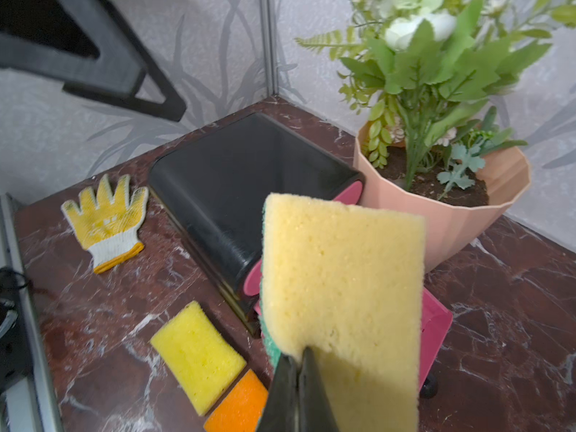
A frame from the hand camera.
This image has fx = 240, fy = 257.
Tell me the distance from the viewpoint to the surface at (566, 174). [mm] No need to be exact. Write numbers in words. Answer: Three hundred ninety-eight millimetres
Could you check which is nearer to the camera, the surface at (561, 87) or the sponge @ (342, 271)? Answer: The sponge @ (342, 271)
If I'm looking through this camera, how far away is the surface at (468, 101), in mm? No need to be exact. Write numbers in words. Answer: Two hundred fifty millimetres
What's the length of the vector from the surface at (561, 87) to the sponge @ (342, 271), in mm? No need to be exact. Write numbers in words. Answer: Five hundred seventeen millimetres
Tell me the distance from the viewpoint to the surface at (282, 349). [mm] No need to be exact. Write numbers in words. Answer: Eighty-five millimetres
